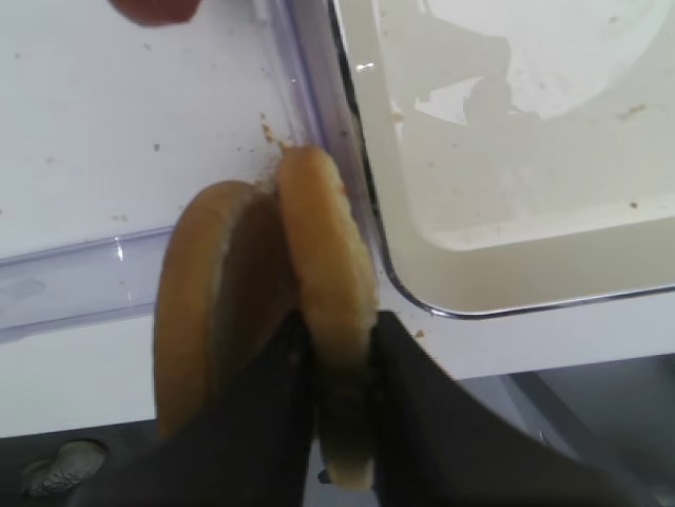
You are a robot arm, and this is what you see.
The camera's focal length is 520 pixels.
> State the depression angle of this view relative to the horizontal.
54 deg
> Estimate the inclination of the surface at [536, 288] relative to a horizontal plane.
75 deg
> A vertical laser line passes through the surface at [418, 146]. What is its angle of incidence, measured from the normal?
1 deg
